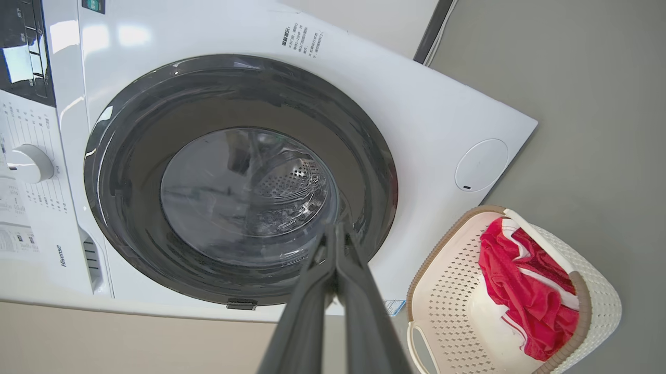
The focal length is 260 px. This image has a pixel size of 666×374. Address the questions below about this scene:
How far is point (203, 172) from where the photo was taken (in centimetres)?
44.2

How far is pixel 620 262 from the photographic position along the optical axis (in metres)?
0.343

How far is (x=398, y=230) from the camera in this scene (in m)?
0.519

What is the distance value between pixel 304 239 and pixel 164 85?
0.344 meters

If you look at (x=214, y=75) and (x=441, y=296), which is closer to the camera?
(x=214, y=75)

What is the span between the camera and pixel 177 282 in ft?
1.633

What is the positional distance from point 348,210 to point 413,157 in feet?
0.484

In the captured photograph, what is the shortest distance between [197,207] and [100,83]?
230 millimetres

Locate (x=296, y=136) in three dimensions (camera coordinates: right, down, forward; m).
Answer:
(-0.054, -0.106, 0.382)

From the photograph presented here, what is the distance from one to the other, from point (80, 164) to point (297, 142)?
1.229ft

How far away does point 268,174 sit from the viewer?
46.2 centimetres

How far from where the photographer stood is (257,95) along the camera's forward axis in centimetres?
34.8

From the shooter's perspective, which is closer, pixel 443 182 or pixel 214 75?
pixel 214 75

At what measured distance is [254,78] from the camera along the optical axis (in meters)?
0.341

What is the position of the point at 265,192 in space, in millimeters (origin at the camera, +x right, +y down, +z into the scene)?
(-127, -27, 482)

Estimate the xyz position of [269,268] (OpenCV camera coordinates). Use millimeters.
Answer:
(-139, 135, 564)

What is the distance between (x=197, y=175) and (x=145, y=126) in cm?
10.9

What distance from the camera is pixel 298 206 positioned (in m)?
0.503

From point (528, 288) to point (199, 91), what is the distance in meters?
0.537

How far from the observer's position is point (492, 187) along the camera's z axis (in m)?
0.560
